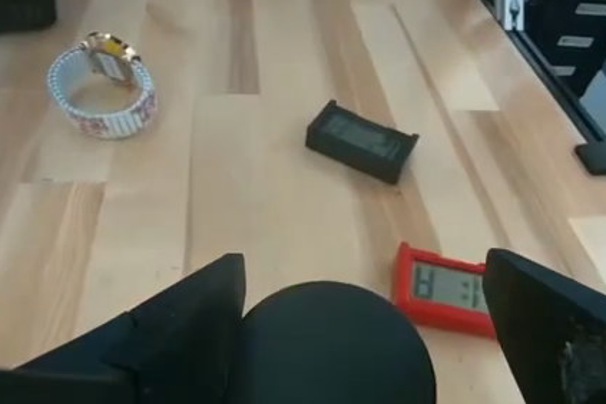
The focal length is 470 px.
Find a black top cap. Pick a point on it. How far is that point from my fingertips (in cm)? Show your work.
Where the fingertips would meet: pixel (371, 270), depth ~ 11.0 cm
Black top cap: pixel (325, 364), depth ~ 9.3 cm
Forward = object depth - fingertip depth = 9.3 - 11.0 = -1.7 cm
Right of the fingertips ~ -1.1 cm
Down from the fingertips ~ 1.6 cm
Distance = sqrt(forward**2 + right**2 + down**2) = sqrt((-1.7)**2 + (-1.1)**2 + 1.6**2) = 2.6 cm
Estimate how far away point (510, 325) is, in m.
0.094
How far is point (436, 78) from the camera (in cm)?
36.4
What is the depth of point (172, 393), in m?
0.067
